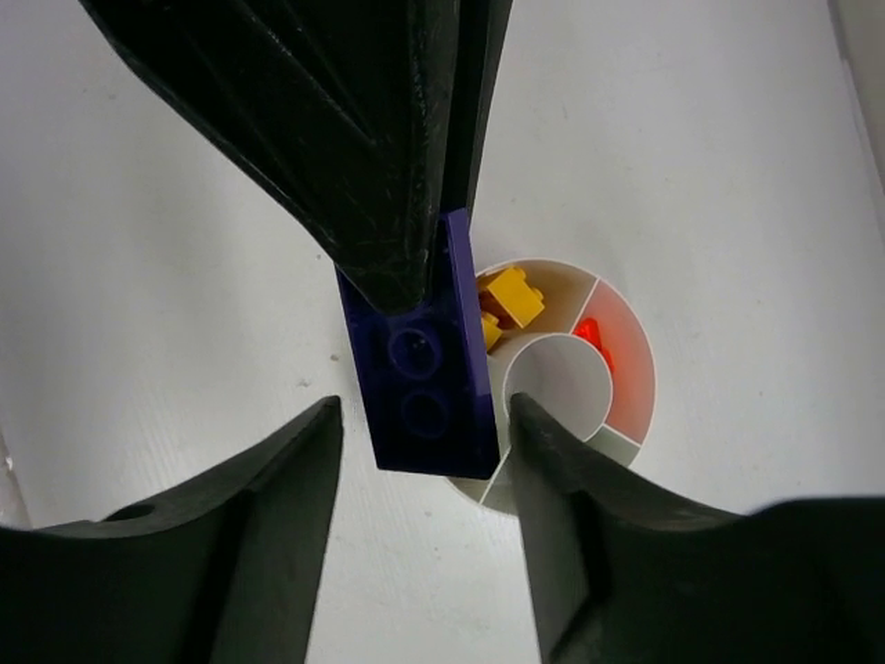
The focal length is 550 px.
<question>Does the yellow lego located at 508,298 measure over 0.5 inches across?</question>
<answer>Yep.</answer>
<question>Imagine the robot picked up the yellow lego located at 508,298 and placed it at the dark purple lego located at 422,372. Would it have moved the object closer to the camera or farther from the camera?</question>
<answer>closer</answer>
